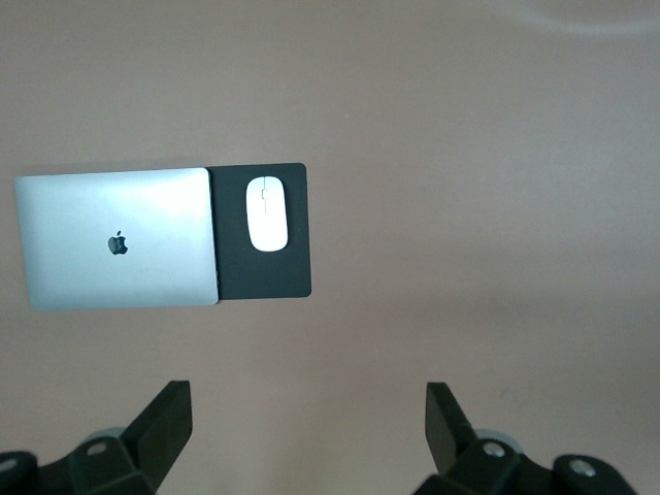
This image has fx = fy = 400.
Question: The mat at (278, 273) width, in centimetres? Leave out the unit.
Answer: 15

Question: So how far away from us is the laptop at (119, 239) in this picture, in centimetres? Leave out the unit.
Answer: 61

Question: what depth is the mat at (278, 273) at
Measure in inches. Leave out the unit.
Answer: 25

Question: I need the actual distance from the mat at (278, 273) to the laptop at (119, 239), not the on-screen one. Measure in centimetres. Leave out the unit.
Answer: 25

